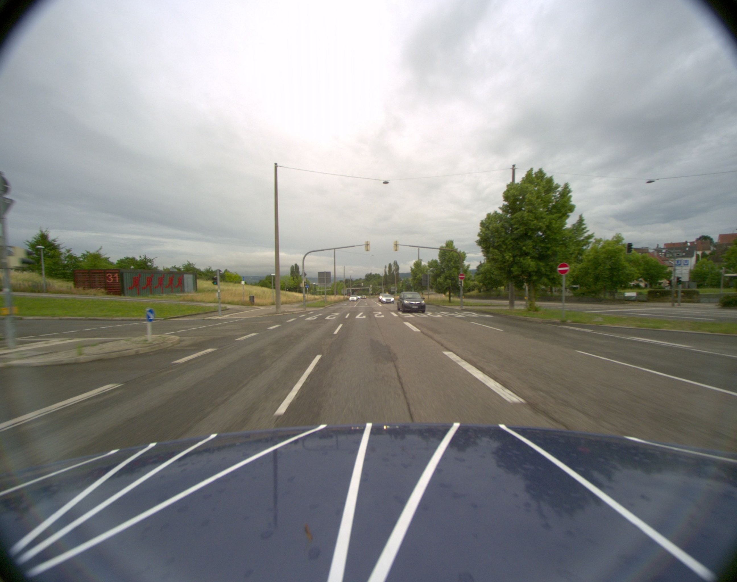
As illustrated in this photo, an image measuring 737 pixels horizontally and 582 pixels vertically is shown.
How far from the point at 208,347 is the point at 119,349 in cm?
222

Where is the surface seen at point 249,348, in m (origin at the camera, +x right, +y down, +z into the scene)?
(-3.84, 1.75, 8.26)

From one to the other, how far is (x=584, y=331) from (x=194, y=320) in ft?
66.7

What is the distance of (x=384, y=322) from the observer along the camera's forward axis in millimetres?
13915

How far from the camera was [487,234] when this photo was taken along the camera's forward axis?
16.8 metres

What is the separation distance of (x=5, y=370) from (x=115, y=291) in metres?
27.8

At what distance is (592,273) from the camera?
119 feet

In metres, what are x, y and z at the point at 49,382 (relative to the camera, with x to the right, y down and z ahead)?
(-6.43, 1.77, 5.19)

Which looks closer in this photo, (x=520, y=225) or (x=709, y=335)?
(x=709, y=335)

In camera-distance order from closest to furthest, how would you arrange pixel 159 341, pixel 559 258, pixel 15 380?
pixel 15 380
pixel 159 341
pixel 559 258

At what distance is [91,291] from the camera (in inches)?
951

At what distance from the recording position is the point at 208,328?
13118 mm

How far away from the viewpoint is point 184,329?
12334 millimetres

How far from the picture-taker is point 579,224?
1652cm

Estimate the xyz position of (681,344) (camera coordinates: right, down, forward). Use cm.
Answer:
(950, 155, 789)

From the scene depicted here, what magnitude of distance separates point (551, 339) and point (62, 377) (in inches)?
519

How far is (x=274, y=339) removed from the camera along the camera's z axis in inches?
391

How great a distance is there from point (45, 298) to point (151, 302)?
20.0 feet

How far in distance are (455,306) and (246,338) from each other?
78.4ft

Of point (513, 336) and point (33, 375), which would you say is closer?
point (33, 375)

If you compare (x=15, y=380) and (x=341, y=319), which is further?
(x=341, y=319)

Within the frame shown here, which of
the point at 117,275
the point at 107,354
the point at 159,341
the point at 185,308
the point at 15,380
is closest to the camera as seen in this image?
the point at 15,380

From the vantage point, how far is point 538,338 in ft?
29.6
